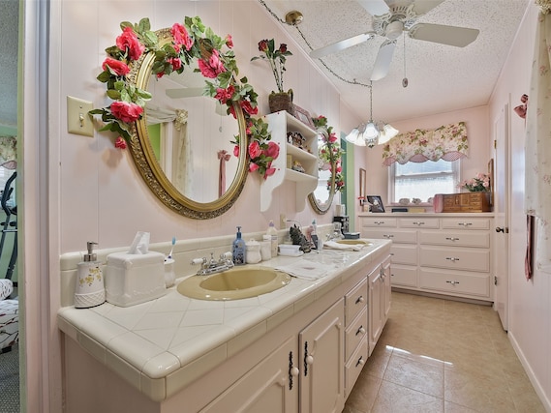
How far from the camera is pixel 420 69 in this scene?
248 cm

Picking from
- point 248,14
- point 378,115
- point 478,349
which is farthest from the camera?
point 378,115

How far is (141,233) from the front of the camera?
897 mm

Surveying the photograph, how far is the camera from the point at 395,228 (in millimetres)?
3335

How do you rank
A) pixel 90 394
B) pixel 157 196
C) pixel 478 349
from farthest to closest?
pixel 478 349
pixel 157 196
pixel 90 394

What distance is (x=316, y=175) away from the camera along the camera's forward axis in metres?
2.00

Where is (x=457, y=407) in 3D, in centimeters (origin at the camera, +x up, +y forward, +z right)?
(-116, 143, 105)

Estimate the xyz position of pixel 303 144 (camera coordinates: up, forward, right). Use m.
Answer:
(0.48, 1.95, 0.22)

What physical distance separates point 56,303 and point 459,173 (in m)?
4.27

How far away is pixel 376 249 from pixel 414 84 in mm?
2083

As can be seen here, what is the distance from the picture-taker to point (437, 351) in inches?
78.4

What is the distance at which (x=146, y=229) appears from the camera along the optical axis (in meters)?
1.03

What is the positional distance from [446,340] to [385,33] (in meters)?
2.43

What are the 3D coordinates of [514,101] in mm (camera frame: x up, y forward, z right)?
(856, 2013, 1939)

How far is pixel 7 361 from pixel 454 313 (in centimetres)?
381

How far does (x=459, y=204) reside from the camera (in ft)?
10.1

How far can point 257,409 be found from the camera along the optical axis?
0.73 m

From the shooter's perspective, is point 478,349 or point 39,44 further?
point 478,349

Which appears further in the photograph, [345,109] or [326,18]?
[345,109]

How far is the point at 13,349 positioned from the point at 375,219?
371cm

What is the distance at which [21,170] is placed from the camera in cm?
79

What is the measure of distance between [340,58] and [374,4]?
1.07 meters

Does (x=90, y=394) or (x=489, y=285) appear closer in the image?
(x=90, y=394)
